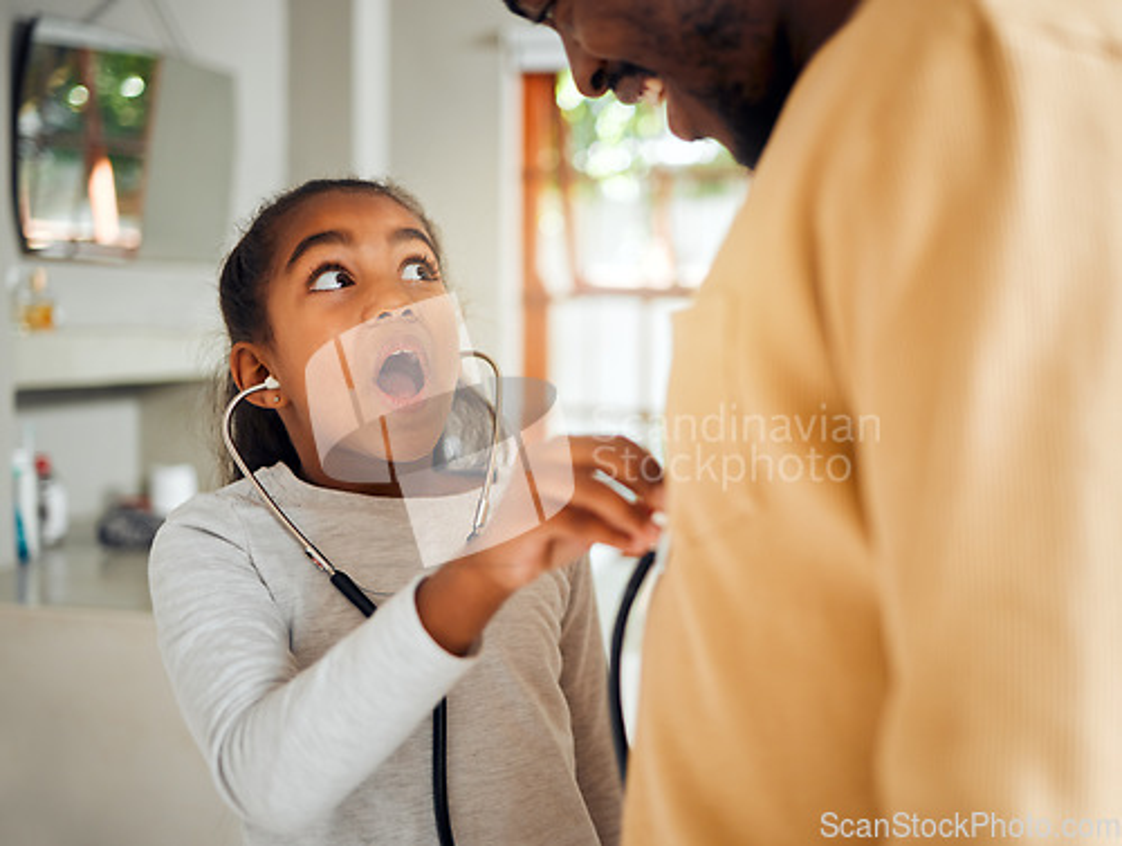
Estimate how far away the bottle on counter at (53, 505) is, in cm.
212.7
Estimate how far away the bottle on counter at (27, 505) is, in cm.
200.8
